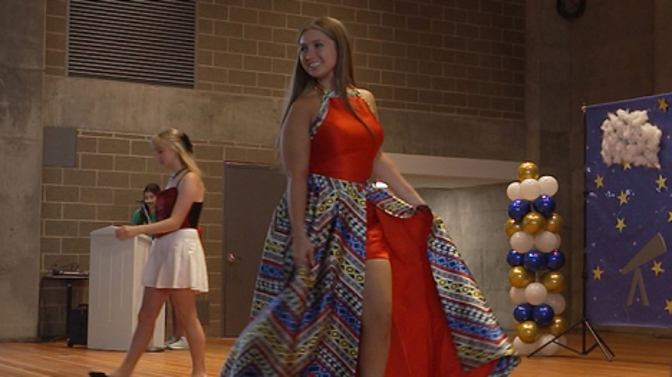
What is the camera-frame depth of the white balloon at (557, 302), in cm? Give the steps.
Edges: (555, 293), (555, 314)
True span parallel to the image plane ~ 18.1 cm
Span in pixels = 314 - 293 = 21 px
Focal length ~ 1040 px
Distance = focal length * true span / span in pixels = 1040 * 18.1 / 21 = 896.4 cm
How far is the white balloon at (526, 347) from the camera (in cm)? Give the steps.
Edges: (513, 345), (537, 345)
True span parallel to the image plane ~ 20.3 cm
Span in pixels = 537 - 513 = 24 px
Distance = focal length * true span / span in pixels = 1040 * 20.3 / 24 = 879.7 cm
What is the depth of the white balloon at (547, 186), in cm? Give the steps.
Edges: (549, 175), (549, 196)
True span parallel to the image plane ~ 17.3 cm
Span in pixels = 196 - 175 = 21 px
Distance = focal length * true span / span in pixels = 1040 * 17.3 / 21 = 856.8 cm
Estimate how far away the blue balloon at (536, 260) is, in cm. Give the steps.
Edges: (523, 260), (546, 260)
True span parallel to the image plane ~ 18.9 cm
Span in pixels = 546 - 523 = 23 px
Distance = focal length * true span / span in pixels = 1040 * 18.9 / 23 = 854.6 cm
